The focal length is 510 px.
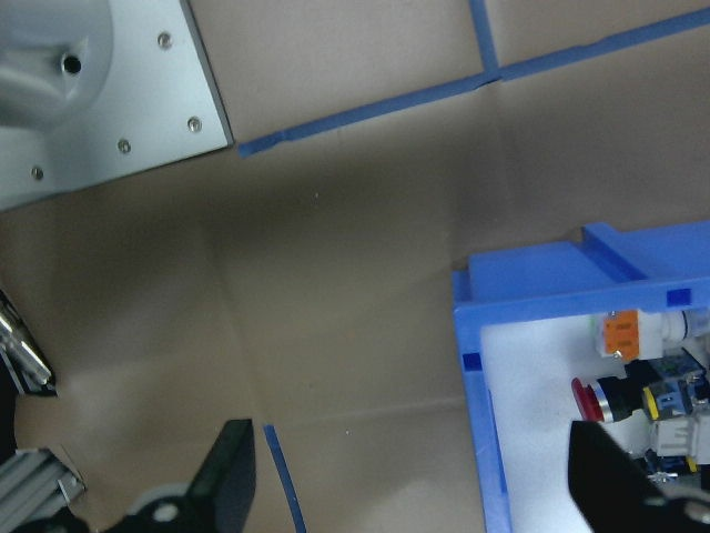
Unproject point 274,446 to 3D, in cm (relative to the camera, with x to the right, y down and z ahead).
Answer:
(-7.4, 15.6, 44.7)

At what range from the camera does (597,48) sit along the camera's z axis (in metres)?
0.329

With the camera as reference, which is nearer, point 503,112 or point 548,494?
point 503,112

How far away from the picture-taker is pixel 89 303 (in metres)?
0.436

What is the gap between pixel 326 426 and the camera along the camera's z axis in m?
0.433

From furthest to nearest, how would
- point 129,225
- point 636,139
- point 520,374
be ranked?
point 129,225 → point 520,374 → point 636,139

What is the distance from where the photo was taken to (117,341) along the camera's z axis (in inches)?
17.38

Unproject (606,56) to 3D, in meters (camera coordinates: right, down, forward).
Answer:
(0.158, -0.136, 0.329)

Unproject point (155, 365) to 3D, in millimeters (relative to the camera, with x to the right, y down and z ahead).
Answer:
(-176, 85, 442)

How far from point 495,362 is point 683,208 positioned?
165mm

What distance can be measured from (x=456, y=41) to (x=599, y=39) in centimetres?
9.0

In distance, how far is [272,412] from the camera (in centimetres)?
43.7

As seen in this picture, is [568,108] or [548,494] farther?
[548,494]

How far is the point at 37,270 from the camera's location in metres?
0.434

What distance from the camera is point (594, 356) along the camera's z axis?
35.8cm

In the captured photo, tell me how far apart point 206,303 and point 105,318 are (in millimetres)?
94

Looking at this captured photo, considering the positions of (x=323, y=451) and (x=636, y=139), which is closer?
(x=636, y=139)

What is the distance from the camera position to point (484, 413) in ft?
0.845

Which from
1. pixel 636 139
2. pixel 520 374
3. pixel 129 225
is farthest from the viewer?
pixel 129 225

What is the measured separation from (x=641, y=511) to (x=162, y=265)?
38.4 cm

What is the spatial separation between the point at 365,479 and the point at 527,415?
152 millimetres

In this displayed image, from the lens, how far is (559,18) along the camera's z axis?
0.328 metres

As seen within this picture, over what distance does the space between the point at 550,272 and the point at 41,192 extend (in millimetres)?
382
